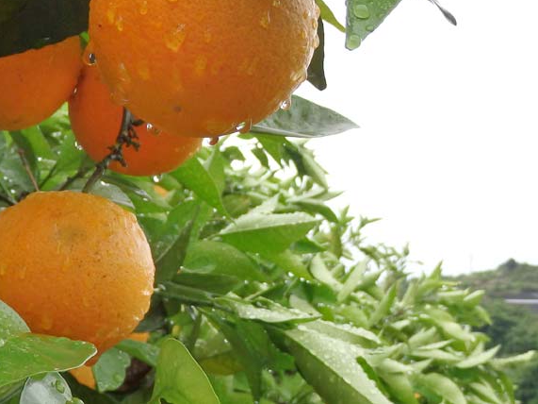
Estimate how far from the lens the orange fruit at (203,25) is.
A) 1395 millimetres
B) 684 millimetres
C) 335 millimetres
D) 164 millimetres
C
how far pixel (94,299) from the orange fruit at (203,25)
A) 286 millimetres
B) 29 millimetres
C) 62 millimetres
D) 133 millimetres
D
checking depth order, pixel (111,23) or pixel (66,222) nearer the camera?
A) pixel (111,23)
B) pixel (66,222)
A
Report the point-to-point distance between pixel (66,222) and pixel (111,23).
A) 62 millimetres
B) 110 millimetres
B
Which one's nearer, pixel (94,299) or pixel (269,12)?
A) pixel (94,299)
B) pixel (269,12)
B
